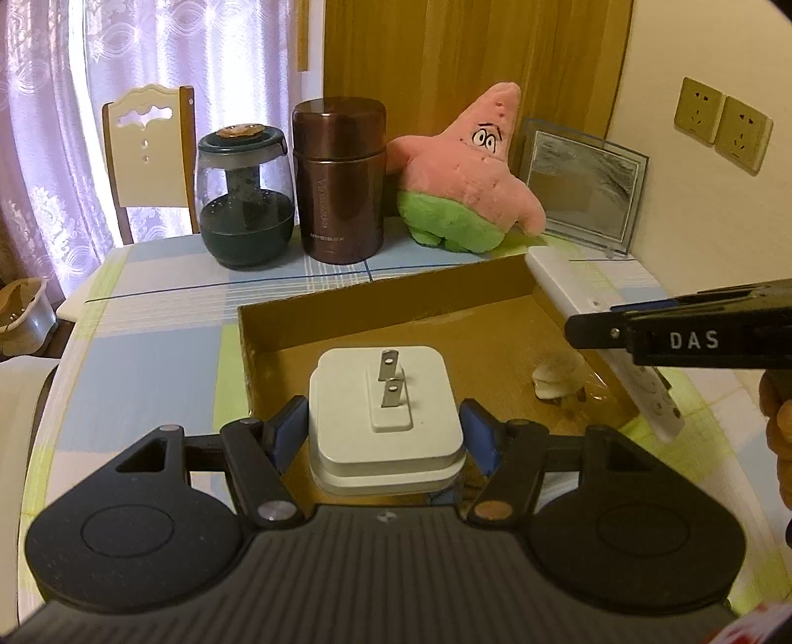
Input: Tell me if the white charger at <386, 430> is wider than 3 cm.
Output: Yes.
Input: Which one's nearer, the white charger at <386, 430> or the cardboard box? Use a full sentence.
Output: The white charger at <386, 430> and the cardboard box differ in depth, and the closer of them is the white charger.
